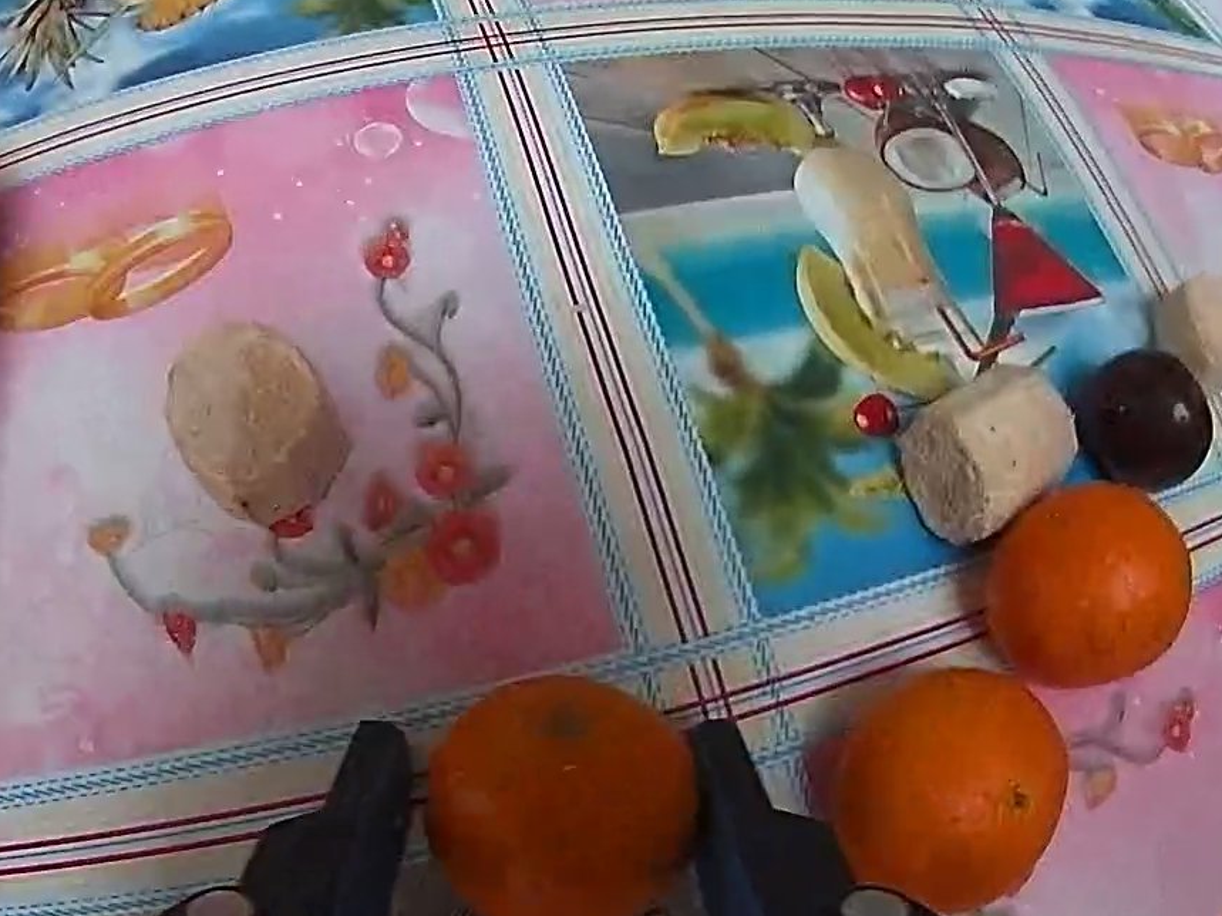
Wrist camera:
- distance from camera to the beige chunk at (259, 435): 121 mm
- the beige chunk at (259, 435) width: 23 mm
